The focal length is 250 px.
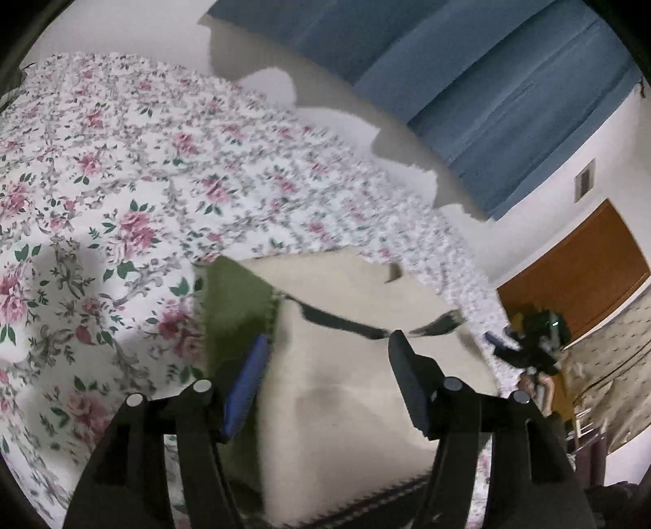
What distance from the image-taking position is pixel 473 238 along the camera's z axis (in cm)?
135.6

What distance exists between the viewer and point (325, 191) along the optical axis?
40.1 cm

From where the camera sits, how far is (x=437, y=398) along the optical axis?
0.070 m

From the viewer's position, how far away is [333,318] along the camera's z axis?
23.5 centimetres

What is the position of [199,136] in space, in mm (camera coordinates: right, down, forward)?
(-174, -184, 265)

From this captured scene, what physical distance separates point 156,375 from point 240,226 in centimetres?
16.6

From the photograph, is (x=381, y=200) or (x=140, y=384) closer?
(x=140, y=384)

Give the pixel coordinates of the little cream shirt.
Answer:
(350,366)

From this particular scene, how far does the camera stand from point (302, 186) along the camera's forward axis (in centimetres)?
36.1

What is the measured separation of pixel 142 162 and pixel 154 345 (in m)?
0.193

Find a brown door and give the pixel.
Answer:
(578, 268)

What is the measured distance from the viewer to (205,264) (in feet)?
0.632

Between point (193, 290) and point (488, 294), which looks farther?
point (488, 294)

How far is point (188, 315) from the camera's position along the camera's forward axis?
0.529ft

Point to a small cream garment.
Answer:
(346,386)

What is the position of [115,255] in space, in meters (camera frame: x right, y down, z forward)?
(-0.161, -0.014, 0.137)

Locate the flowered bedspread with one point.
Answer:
[122, 183]

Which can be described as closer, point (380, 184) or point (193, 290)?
point (193, 290)

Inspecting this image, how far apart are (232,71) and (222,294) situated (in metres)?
0.620

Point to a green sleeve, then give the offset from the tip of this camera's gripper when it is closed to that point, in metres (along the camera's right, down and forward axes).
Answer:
(232, 301), offset (-0.068, -0.015, 0.036)

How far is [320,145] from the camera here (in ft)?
1.577

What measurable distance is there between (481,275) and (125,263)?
1.075 m
